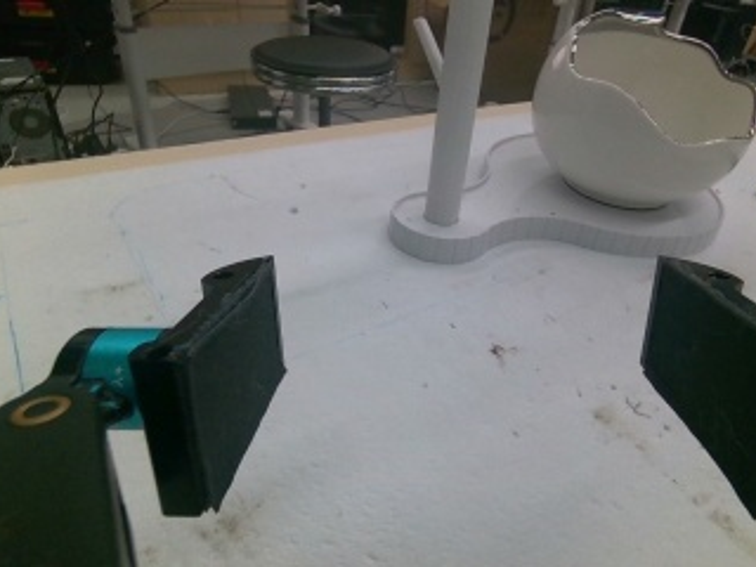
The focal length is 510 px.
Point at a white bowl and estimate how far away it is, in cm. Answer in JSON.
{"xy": [646, 116], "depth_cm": 27.5}
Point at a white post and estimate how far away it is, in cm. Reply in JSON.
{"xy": [468, 24], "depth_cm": 23.6}
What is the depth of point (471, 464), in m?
0.18
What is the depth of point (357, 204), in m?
0.33
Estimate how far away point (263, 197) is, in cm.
32.5
